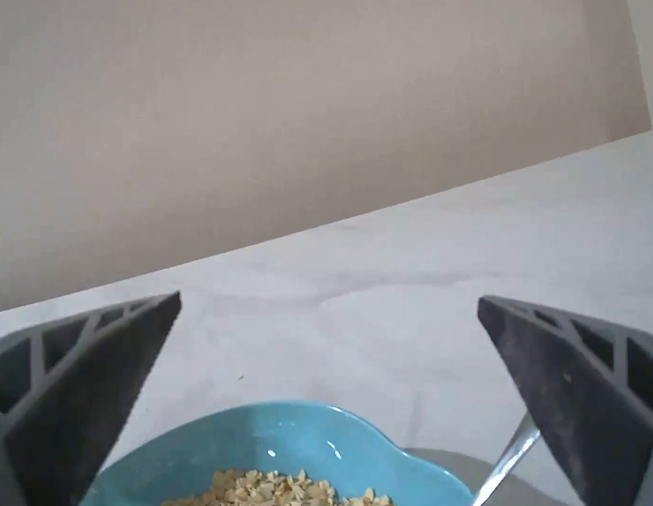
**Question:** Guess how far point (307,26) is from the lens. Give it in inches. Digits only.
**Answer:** 34

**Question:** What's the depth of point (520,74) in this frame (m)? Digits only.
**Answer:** 0.90

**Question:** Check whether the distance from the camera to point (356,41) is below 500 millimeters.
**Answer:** No.

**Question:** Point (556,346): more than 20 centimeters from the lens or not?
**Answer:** No.

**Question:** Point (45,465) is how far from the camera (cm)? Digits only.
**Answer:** 7

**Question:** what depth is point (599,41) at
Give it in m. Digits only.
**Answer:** 0.87

